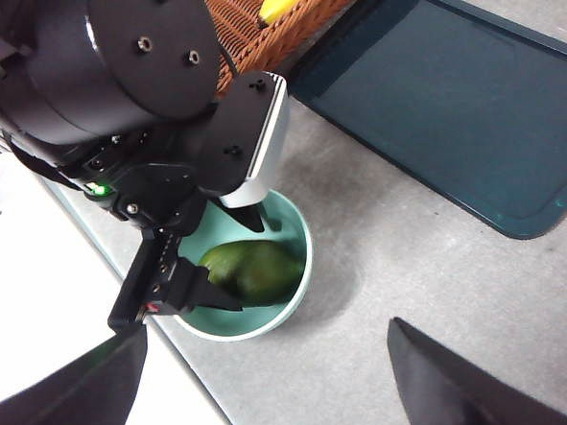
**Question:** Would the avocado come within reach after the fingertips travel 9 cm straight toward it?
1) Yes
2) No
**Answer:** 2

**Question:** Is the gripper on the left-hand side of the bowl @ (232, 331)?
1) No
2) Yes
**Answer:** 1

